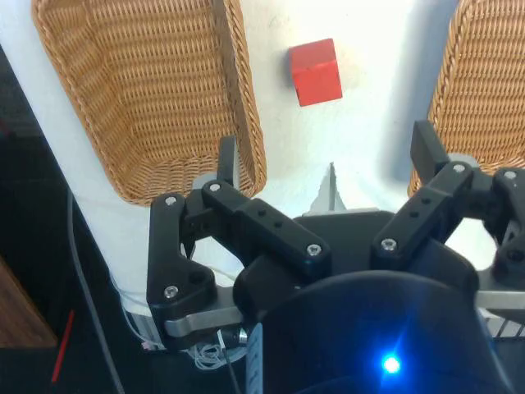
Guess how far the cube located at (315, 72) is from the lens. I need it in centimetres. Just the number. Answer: 52.1
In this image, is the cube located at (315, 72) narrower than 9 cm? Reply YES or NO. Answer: YES
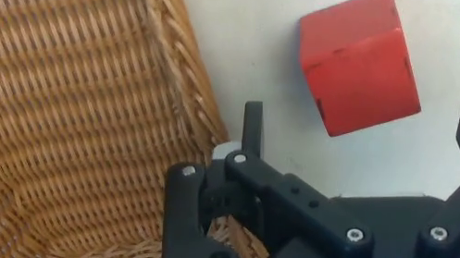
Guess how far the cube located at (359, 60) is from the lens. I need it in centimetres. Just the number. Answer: 25.8
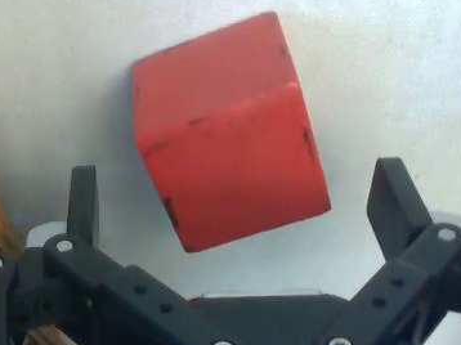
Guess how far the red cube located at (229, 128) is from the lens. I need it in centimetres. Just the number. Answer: 21.9
